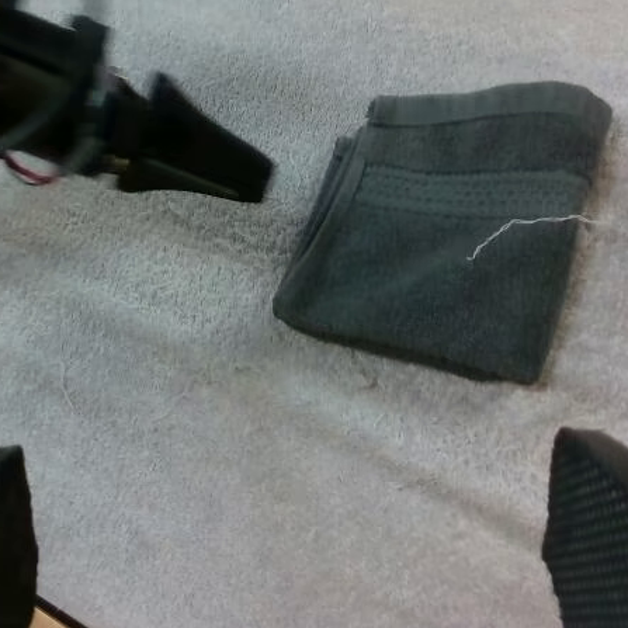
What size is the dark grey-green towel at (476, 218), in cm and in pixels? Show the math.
True span ≈ 14.3 cm
Opposite edges: (325, 179), (573, 244)
Apparent span = √((573 - 325)² + (244 - 179)²) = 256 px
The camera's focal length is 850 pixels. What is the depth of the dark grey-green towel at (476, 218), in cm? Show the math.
Depth = focal length · true span / apparent span = 850 · 14.3 / 256 = 47.5 cm
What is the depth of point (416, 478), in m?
0.42
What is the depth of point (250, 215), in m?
0.53
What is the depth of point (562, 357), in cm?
41.9
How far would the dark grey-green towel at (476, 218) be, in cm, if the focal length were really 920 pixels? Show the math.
Depth = focal length · true span / apparent span = 920 · 14.3 / 256 = 51.4 cm
